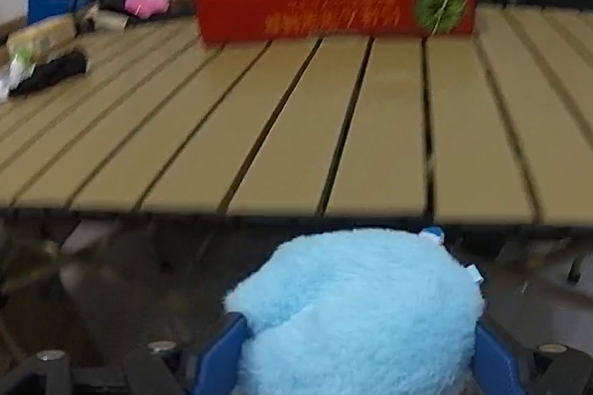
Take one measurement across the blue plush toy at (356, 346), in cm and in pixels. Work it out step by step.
Physical size ~ 5.8 cm
Opposite edges: (242, 349), (473, 343)
Size in pixels = sqrt((473 - 242)**2 + (349 - 343)**2) = 231 px
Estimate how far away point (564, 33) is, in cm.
57.8
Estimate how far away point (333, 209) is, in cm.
28.0
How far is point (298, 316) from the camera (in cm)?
12.4
